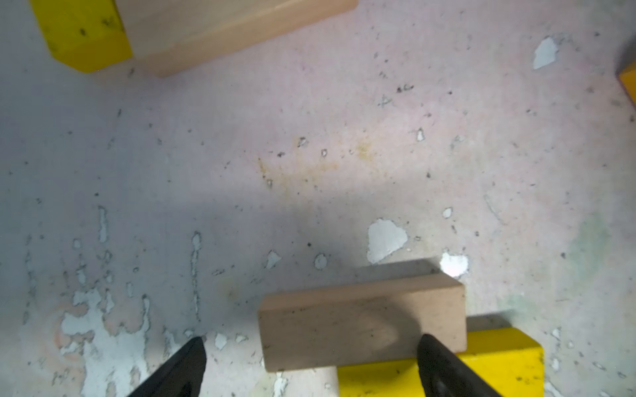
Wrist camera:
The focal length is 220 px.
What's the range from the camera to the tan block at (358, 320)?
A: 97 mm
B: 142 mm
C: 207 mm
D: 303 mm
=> A: 97 mm
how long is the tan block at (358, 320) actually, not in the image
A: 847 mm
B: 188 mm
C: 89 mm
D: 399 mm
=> C: 89 mm
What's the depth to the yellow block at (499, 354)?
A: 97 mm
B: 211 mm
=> A: 97 mm
